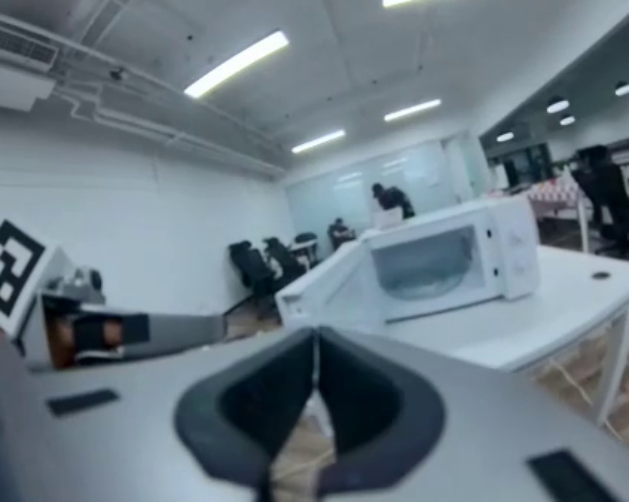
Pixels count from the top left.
Q1. Estimate the camera's range to the spot at x=348, y=67. (Unit: m) Tell me briefly.
A1. 3.40 m, roughly.

Q2. Depth of the microwave seen at x=442, y=260 from the viewer? (Unit: m) Tell me briefly.
A2. It's 0.74 m away.

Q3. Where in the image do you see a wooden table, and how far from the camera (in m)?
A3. This photo doesn't show any wooden table.

